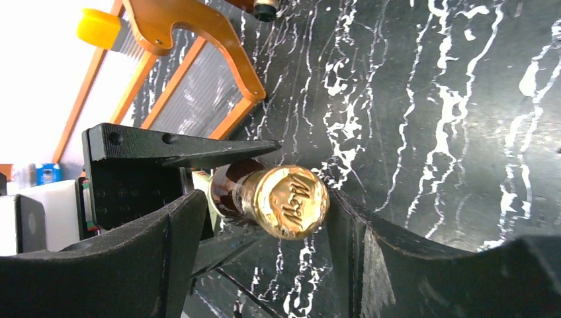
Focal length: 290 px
Camera-wise, the spot at [530, 30] or the spot at [151, 22], which is closer? The spot at [530, 30]
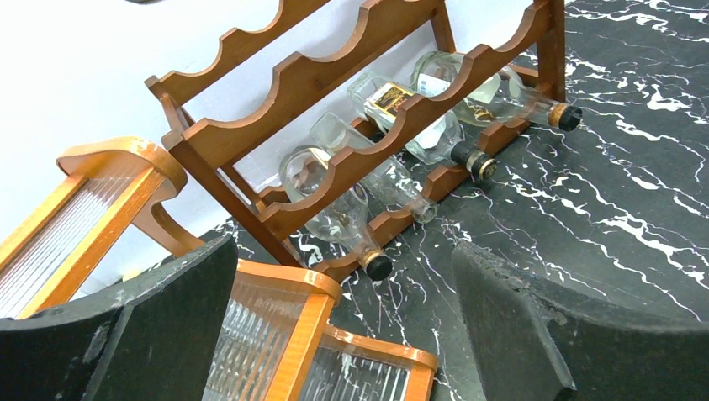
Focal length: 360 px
Camera-wise, the spot at [92, 83] or the spot at [256, 266], which is closer? The spot at [256, 266]
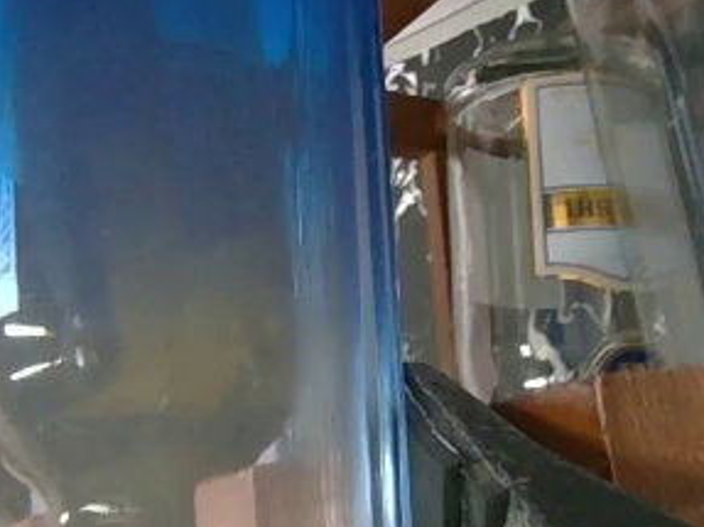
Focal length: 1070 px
Camera-wise, the spot at [217, 50] or the spot at [636, 322], which is closer? The spot at [217, 50]
